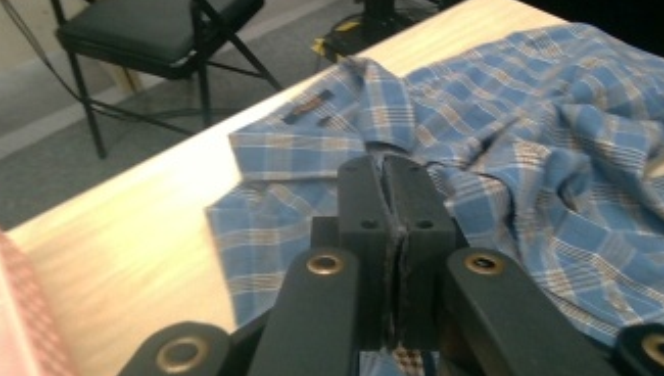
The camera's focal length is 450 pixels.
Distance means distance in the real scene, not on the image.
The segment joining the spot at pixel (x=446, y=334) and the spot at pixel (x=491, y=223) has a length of 7.9 inches.
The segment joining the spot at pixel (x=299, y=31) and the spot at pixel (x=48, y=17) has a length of 34.1 inches.
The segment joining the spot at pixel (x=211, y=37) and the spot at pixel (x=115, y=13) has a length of 10.3 inches.
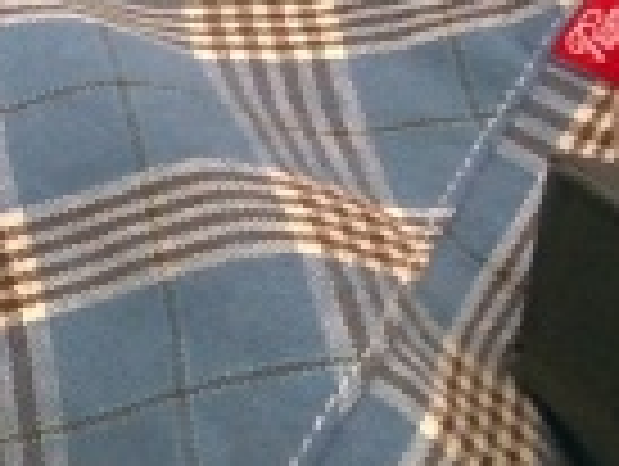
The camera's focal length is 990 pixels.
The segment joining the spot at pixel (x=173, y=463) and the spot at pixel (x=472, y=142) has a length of 2.6 inches.
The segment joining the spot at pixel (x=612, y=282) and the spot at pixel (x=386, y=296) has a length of 1.1 inches.
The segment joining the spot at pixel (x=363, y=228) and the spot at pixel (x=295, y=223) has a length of 0.4 inches.
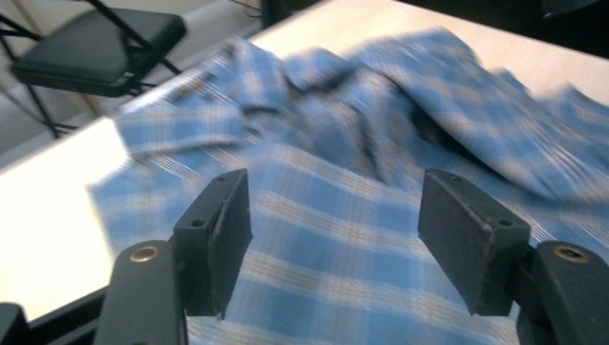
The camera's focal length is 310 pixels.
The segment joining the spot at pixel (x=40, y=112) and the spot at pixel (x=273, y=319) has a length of 48.2 inches.
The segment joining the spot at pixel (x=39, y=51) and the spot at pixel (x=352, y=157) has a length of 42.7 inches.
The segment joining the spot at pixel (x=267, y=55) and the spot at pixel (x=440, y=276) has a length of 9.8 inches.
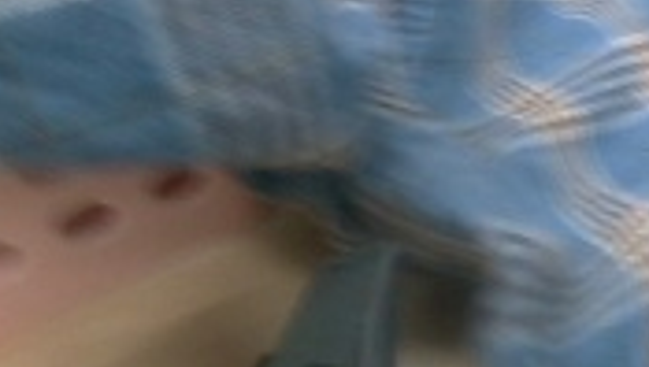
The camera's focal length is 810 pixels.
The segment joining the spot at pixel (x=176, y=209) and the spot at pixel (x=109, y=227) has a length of 0.4 inches.
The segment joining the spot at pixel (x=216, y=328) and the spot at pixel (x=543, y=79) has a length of 3.4 inches.
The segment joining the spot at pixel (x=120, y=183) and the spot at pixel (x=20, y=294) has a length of 1.1 inches.
